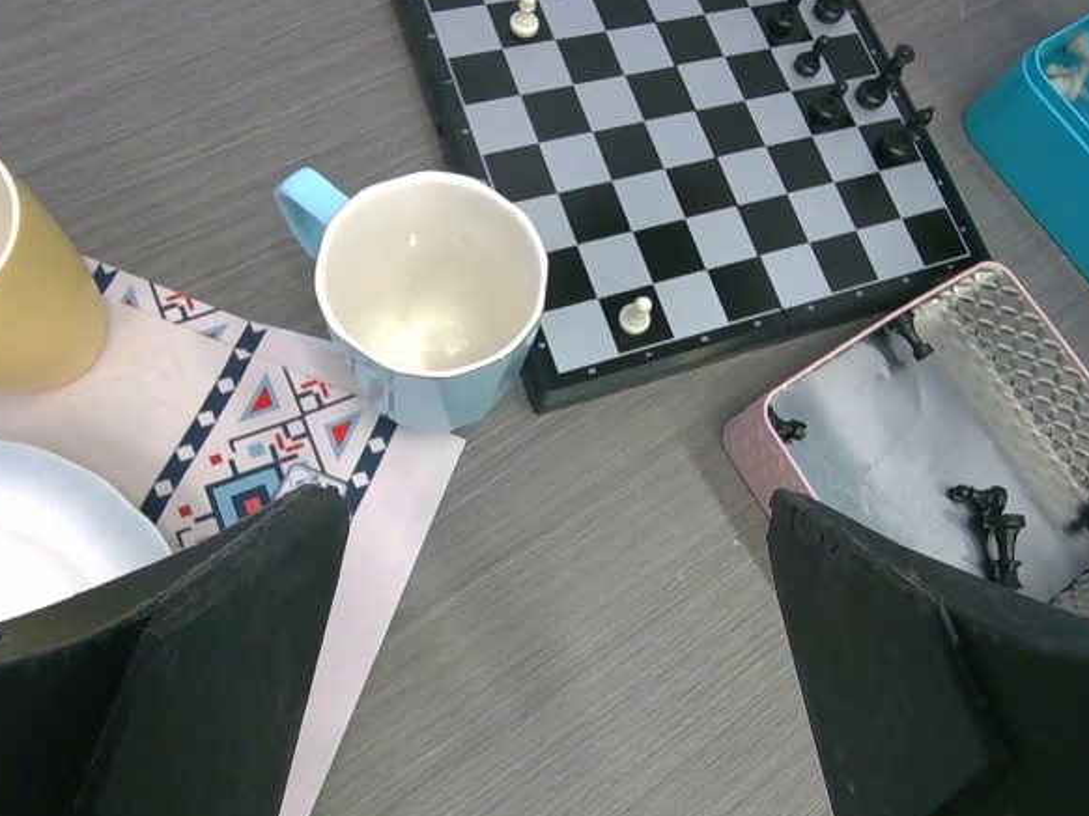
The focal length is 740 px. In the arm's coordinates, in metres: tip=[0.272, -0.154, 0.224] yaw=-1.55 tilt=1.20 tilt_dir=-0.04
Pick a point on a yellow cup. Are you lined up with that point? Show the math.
Yellow cup: pixel (40, 318)
Spot straight below the gripper: (497, 590)
Error right in the picture ≈ -0.183 m
Error up in the picture ≈ 0.096 m
Picture right, in the arm's axes = (cos(yaw), sin(yaw)) = (cos(-1.55), sin(-1.55)) = (0.021, -1.000)
Picture up, in the arm's axes = (-sin(yaw), cos(yaw)) = (1.000, 0.021)
Move = error right × picture right + error up × picture up = -0.183 × (0.021, -1.000) + 0.096 × (1.000, 0.021) = (0.092, 0.185) m
Target = tip + move = (0.272, -0.154) + (0.092, 0.185) = (0.364, 0.031) m
Length of the move = √(0.092² + 0.185²) = 0.207 m
Lined up (within 0.02 m)? 0.207 ≥ 0.02, so no
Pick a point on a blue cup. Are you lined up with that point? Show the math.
Blue cup: pixel (430, 279)
Spot straight below the gripper: (497, 590)
Error right in the picture ≈ -0.036 m
Error up in the picture ≈ 0.135 m
Picture right, in the arm's axes = (cos(yaw), sin(yaw)) = (cos(-1.55), sin(-1.55)) = (0.021, -1.000)
Picture up, in the arm's axes = (-sin(yaw), cos(yaw)) = (1.000, 0.021)
Move = error right × picture right + error up × picture up = -0.036 × (0.021, -1.000) + 0.135 × (1.000, 0.021) = (0.134, 0.039) m
Target = tip + move = (0.272, -0.154) + (0.134, 0.039) = (0.406, -0.115) m
Length of the move = √(0.134² + 0.039²) = 0.140 m
Lined up (within 0.02 m)? 0.140 ≥ 0.02, so no
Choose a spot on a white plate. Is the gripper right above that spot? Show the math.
White plate: pixel (56, 533)
Spot straight below the gripper: (497, 590)
Error right in the picture ≈ -0.182 m
Error up in the picture ≈ 0.019 m
Picture right, in the arm's axes = (cos(yaw), sin(yaw)) = (cos(-1.55), sin(-1.55)) = (0.021, -1.000)
Picture up, in the arm's axes = (-sin(yaw), cos(yaw)) = (1.000, 0.021)
Move = error right × picture right + error up × picture up = -0.182 × (0.021, -1.000) + 0.019 × (1.000, 0.021) = (0.015, 0.182) m
Target = tip + move = (0.272, -0.154) + (0.015, 0.182) = (0.287, 0.028) m
Length of the move = √(0.015² + 0.182²) = 0.183 m
Lined up (within 0.02 m)? 0.183 ≥ 0.02, so no
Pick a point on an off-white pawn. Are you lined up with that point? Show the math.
Off-white pawn: pixel (525, 23)
Spot straight below the gripper: (497, 590)
Error right in the picture ≈ 0.006 m
Error up in the picture ≈ 0.306 m
Picture right, in the arm's axes = (cos(yaw), sin(yaw)) = (cos(-1.55), sin(-1.55)) = (0.021, -1.000)
Picture up, in the arm's axes = (-sin(yaw), cos(yaw)) = (1.000, 0.021)
Move = error right × picture right + error up × picture up = 0.006 × (0.021, -1.000) + 0.306 × (1.000, 0.021) = (0.306, 0.000) m
Target = tip + move = (0.272, -0.154) + (0.306, 0.000) = (0.578, -0.154) m
Length of the move = √(0.306² + 0.000²) = 0.306 m
Lined up (within 0.02 m)? 0.306 ≥ 0.02, so no
